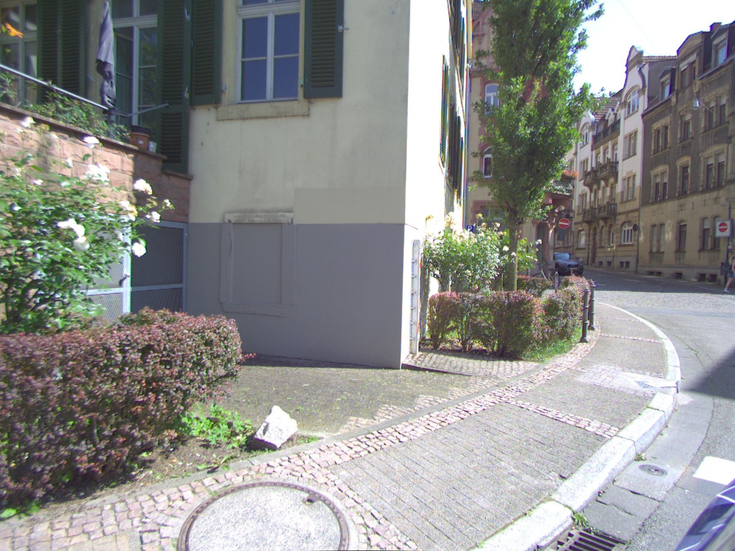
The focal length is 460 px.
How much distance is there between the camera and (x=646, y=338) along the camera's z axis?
8.23m

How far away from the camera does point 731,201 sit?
2518cm

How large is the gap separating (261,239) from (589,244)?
148 feet

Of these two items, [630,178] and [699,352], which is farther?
[630,178]

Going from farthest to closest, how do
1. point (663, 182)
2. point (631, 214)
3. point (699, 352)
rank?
point (631, 214) → point (663, 182) → point (699, 352)

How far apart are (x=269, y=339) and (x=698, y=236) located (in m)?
30.8

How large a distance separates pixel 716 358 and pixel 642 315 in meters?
5.80

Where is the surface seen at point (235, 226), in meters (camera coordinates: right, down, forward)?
(-1.77, -0.63, 6.08)

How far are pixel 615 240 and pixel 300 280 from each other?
135ft

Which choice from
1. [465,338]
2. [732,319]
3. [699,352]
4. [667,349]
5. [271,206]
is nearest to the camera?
[271,206]

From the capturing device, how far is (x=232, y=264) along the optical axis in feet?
20.0

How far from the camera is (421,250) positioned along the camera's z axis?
636 cm

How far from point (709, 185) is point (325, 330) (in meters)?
30.6

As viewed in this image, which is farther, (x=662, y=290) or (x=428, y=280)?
(x=662, y=290)

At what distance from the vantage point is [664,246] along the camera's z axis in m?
32.1

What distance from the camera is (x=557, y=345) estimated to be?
22.5 feet

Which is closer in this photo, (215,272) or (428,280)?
(215,272)

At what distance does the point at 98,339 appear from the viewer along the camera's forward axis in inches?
139

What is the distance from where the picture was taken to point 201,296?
6.21 meters

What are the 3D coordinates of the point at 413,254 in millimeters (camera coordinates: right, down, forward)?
(635, -285, 6331)

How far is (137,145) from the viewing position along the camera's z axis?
534 centimetres

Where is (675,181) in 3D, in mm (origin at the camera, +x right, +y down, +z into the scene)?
(20519, -6054, 30454)

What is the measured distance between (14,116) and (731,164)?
31957 mm
